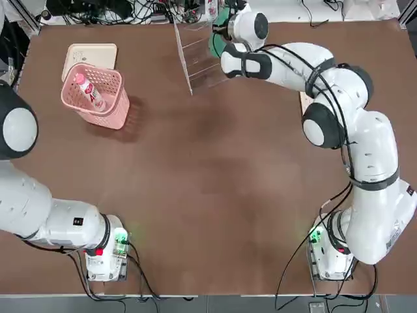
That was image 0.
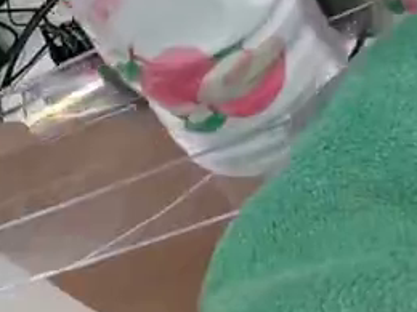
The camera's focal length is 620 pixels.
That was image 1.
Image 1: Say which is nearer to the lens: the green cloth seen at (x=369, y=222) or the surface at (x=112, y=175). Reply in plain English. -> It looks like the green cloth seen at (x=369, y=222) is nearer.
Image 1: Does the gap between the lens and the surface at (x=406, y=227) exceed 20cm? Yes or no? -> No
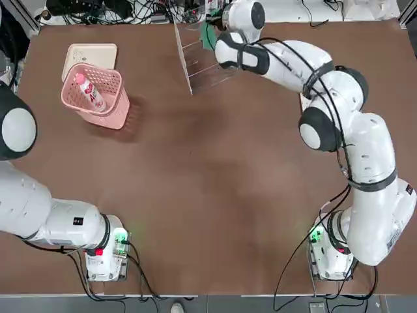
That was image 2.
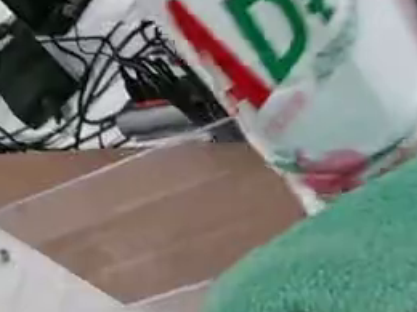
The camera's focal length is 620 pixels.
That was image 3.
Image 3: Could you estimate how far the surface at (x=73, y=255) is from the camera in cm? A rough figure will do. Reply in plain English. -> 33cm from the camera.
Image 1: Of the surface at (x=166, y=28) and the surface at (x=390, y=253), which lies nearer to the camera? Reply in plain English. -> The closer one is the surface at (x=390, y=253).
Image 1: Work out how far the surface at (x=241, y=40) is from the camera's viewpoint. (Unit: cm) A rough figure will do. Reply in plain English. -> I'd estimate 16cm.
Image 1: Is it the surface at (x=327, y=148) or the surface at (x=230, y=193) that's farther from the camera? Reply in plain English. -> The surface at (x=230, y=193).
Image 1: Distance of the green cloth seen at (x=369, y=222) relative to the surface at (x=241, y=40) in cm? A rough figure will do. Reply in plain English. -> Just about 6cm.
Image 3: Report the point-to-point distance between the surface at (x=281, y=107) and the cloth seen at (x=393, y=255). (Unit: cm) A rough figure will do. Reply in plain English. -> Approximately 5cm.
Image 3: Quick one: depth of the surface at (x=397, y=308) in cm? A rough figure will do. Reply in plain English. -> Its depth is about 13cm.
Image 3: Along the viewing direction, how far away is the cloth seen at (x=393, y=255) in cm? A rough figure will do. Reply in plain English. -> 13cm from the camera.
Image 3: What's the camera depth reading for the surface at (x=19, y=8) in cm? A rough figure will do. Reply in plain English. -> The camera is 93cm from the surface at (x=19, y=8).
